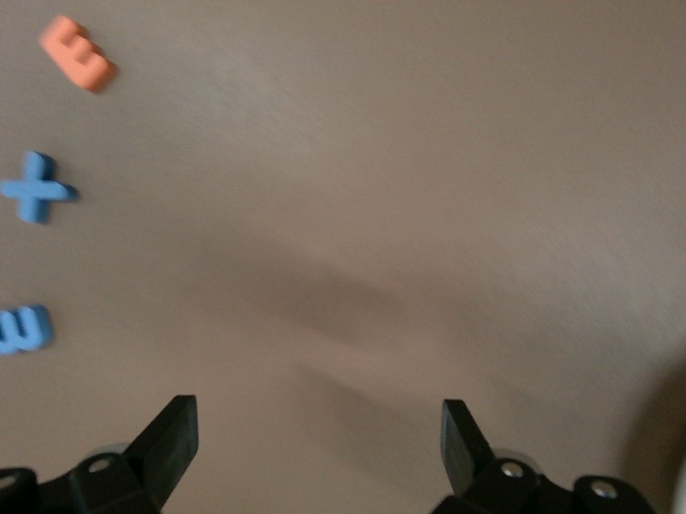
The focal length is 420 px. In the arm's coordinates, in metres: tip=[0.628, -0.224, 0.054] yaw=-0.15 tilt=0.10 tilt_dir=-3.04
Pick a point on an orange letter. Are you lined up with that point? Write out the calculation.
Orange letter: pixel (79, 59)
Where the gripper would land: (338, 363)
Offset right in the picture ≈ -0.130 m
Offset up in the picture ≈ 0.161 m
Picture right, in the arm's axes = (cos(yaw), sin(yaw)) = (cos(-0.15), sin(-0.15)) = (0.989, -0.149)
Picture up, in the arm's axes = (-sin(yaw), cos(yaw)) = (0.149, 0.989)
Move = offset right × picture right + offset up × picture up = -0.130 × (0.989, -0.149) + 0.161 × (0.149, 0.989) = (-0.105, 0.179) m
Goal = tip + move = (0.628, -0.224) + (-0.105, 0.179) = (0.523, -0.045) m
Length of the move = √((-0.105)² + 0.179²) = 0.208 m
Lined up (within 0.02 m)? 0.208 ≥ 0.02, so no
